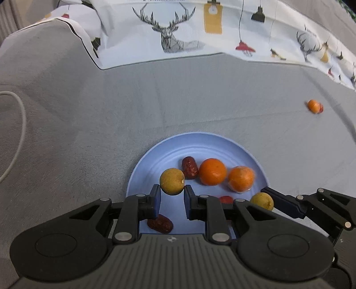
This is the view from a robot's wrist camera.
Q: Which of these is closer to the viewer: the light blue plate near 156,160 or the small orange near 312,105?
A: light blue plate
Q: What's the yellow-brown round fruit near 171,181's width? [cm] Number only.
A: 2.2
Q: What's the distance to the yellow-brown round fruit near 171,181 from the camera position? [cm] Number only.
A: 14.3
